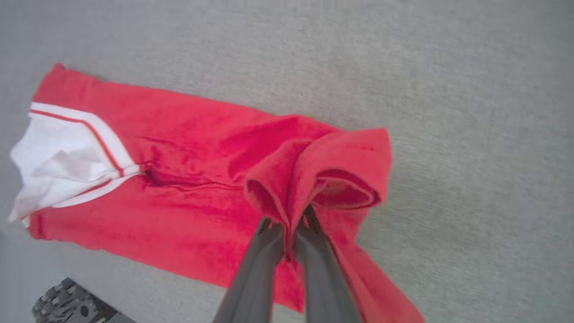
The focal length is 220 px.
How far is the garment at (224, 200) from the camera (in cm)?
17.2
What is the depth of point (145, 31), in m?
0.211
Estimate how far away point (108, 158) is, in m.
0.174
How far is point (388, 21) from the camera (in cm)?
17.3
